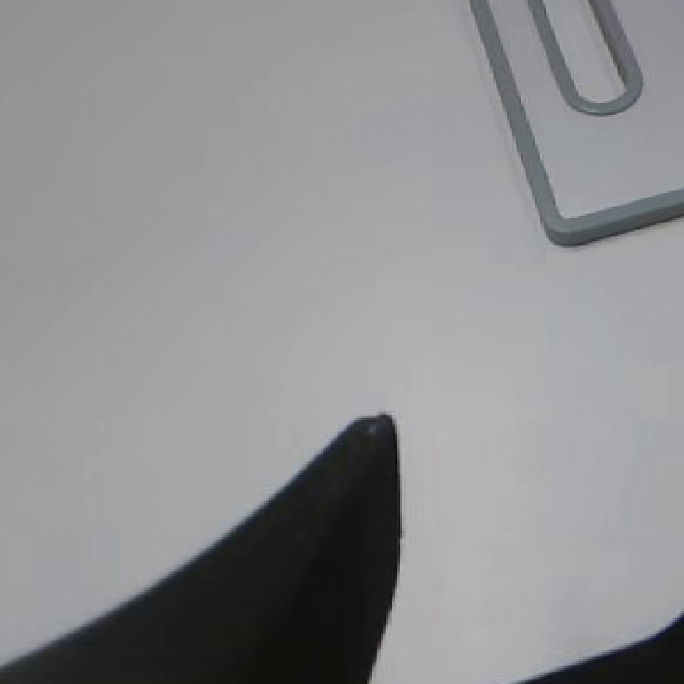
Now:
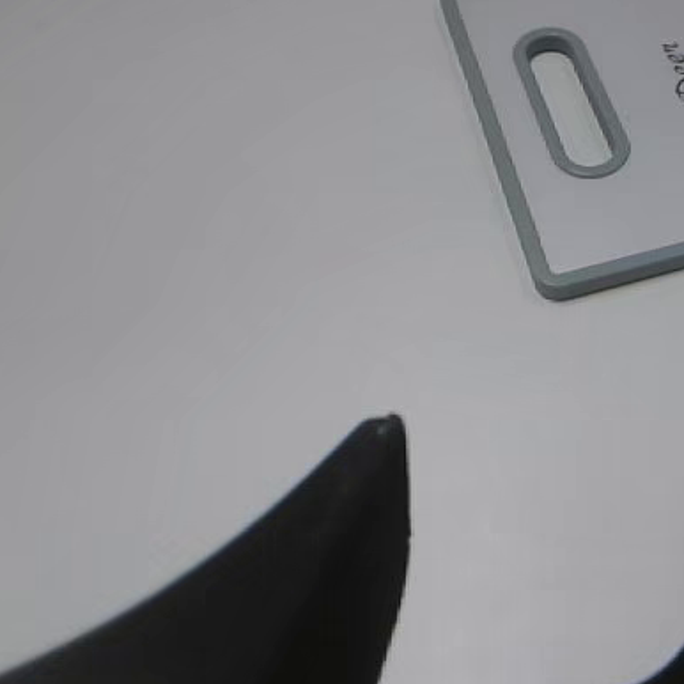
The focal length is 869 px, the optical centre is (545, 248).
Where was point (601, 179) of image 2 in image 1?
[613, 117]
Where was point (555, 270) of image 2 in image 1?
[565, 214]
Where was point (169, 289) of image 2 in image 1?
[167, 236]
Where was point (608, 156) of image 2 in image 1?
[620, 91]
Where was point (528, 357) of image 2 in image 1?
[538, 305]
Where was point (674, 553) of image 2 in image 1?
out of view
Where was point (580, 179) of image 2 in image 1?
[590, 117]
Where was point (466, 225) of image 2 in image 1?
[472, 166]
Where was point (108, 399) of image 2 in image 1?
[112, 351]
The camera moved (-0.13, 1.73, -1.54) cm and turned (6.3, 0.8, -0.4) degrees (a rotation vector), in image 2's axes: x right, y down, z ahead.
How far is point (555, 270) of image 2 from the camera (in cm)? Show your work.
Same point in image 1: (565, 214)
Lens distortion: small
Without the rotation = (565, 214) rotated by (-6.3, -0.8, 0.4) degrees = (553, 310)
Disparity in y = 310 − 270 = 40 px
Pixels from centre = 310 − 248 = 62 px
Depth = (focal length × move down − pixels from centre × move ahead) ÷ disparity = (869 × 1.73 − 62 × (-1.54)) ÷ 40 = (1503.37 − (-95.48)) ÷ 40 = 1598.85 ÷ 40 = 40.0 cm
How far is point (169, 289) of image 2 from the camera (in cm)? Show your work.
Same point in image 1: (167, 236)
Lens distortion: small
Without the rotation = (167, 236) rotated by (-6.3, -0.8, 0.4) degrees = (151, 329)
Disparity in y = 329 − 289 = 40 px
Pixels from centre = 329 − 248 = 81 px
Depth = (focal length × move down − pixels from centre × move ahead) ÷ disparity = (869 × 1.73 − 81 × (-1.54)) ÷ 40 = (1503.37 − (-124.74)) ÷ 40 = 1628.11 ÷ 40 = 40.7 cm
